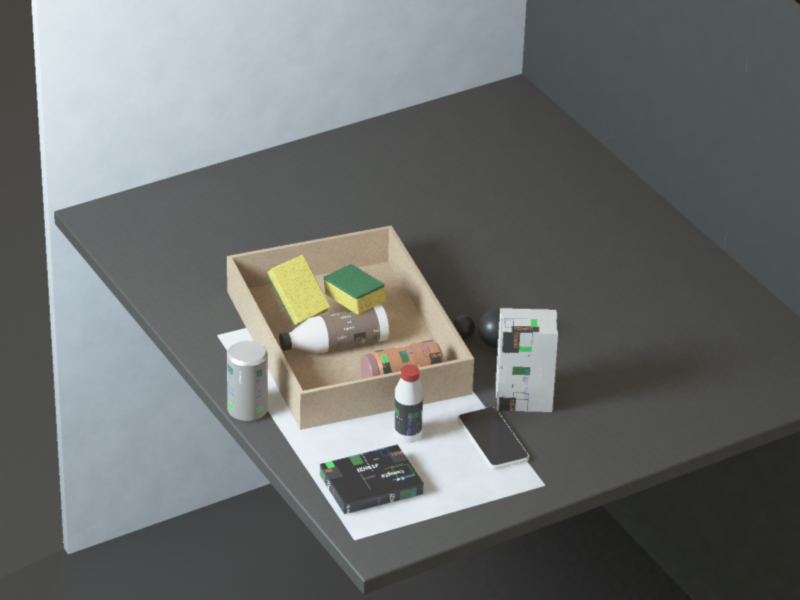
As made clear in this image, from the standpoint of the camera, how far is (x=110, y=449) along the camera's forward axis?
5.473 m

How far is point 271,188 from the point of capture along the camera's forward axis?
5.161m

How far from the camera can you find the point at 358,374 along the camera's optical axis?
4720 mm

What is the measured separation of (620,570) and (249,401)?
1249 mm

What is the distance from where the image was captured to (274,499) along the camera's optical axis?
225.00 inches

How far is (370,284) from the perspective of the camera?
476.3 cm

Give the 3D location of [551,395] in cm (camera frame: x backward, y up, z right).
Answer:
(-463.7, -15.6, 24.8)

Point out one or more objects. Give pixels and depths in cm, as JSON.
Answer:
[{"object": "phone", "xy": [493, 438], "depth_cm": 458.6}, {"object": "bottle", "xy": [408, 406], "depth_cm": 453.8}]

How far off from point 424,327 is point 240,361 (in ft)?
1.360

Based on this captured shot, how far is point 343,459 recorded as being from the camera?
4507mm

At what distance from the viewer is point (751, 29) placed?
4.764 m

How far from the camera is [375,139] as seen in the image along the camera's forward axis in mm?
5301

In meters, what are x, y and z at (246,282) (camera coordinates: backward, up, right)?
(-4.898, 0.030, -0.266)

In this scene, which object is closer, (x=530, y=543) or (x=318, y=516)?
(x=318, y=516)

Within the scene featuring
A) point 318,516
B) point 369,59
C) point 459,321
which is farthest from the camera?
point 369,59

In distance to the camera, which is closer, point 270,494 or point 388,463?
point 388,463

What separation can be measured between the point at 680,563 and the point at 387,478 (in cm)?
120.3

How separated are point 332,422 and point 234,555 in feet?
3.373
